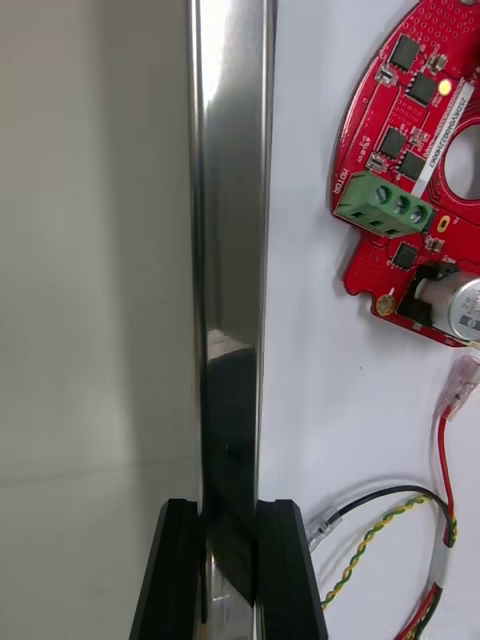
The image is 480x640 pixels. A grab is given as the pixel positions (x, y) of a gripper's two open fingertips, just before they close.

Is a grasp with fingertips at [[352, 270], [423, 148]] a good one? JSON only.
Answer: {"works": true}

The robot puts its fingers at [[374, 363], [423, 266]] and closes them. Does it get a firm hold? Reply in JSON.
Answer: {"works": false, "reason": "misses"}

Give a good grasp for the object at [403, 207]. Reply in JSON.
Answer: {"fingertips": [[355, 263], [409, 150]]}

